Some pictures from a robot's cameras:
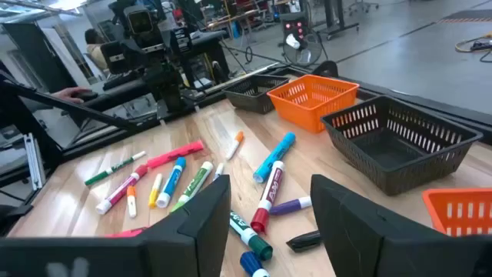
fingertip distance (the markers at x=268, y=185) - 23.5 centimeters.
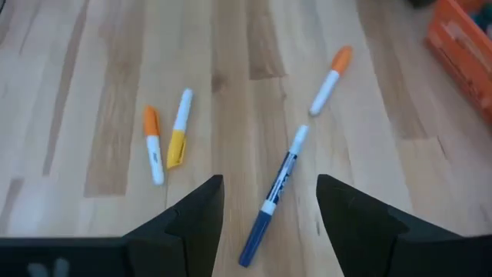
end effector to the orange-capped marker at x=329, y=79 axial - 16.1 centimeters.
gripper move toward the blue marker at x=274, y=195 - 1.3 centimeters right, 6.7 centimeters down, 9.1 centimeters forward.
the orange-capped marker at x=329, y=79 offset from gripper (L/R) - 7.2 centimeters right.
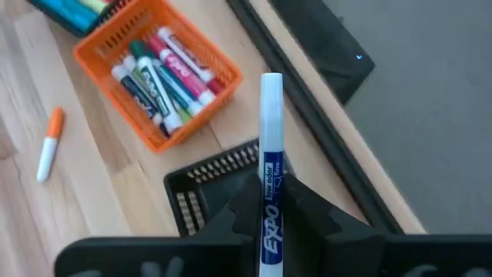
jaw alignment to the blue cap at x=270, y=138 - 0.1 centimeters left, 2.2 centimeters up.
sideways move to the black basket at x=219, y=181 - 4.0 centimeters left.
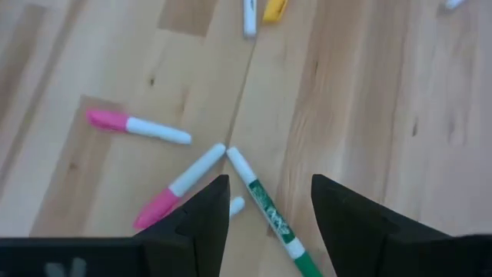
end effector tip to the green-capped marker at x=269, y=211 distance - 7.5 centimeters.
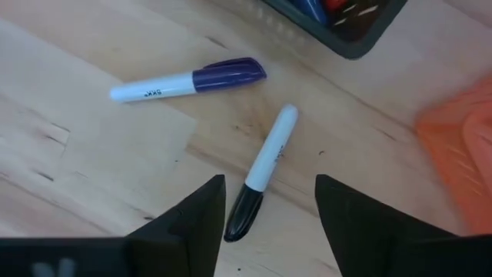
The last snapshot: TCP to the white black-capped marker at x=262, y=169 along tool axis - 2.9 centimeters.
